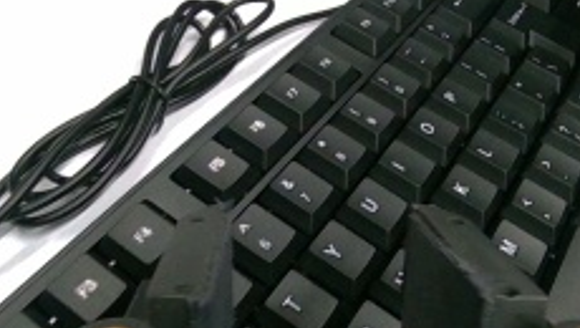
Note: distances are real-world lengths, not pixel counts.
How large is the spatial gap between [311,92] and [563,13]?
131 millimetres

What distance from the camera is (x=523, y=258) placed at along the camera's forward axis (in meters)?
0.149

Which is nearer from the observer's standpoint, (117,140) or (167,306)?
(167,306)

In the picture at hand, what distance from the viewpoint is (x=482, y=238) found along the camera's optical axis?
0.088 metres

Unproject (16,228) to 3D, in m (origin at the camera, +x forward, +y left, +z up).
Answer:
(0.153, 0.079, -0.018)

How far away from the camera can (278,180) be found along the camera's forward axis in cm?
15.1

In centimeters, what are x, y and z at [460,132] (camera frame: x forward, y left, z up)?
(17.7, -5.4, 1.0)

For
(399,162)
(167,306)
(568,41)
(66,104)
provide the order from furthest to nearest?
(568,41) → (66,104) → (399,162) → (167,306)

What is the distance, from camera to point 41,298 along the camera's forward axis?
12.1 centimetres

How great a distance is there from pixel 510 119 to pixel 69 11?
0.554 feet

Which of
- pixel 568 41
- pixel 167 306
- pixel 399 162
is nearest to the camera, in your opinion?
pixel 167 306

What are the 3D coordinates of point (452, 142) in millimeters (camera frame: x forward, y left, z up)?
(173, -50, 6)

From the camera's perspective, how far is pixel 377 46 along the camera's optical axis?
19.7 centimetres

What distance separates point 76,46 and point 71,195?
72 mm

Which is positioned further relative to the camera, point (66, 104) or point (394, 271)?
point (66, 104)

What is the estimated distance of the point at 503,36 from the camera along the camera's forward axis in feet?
0.699

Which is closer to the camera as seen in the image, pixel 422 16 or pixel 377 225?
pixel 377 225

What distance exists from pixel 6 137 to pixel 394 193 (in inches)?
4.84

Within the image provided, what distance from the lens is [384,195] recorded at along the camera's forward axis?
0.154m

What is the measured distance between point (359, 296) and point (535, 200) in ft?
0.212

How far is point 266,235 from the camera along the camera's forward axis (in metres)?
0.139

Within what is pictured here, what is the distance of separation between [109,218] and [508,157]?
12.0 centimetres

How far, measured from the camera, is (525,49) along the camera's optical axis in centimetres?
21.5
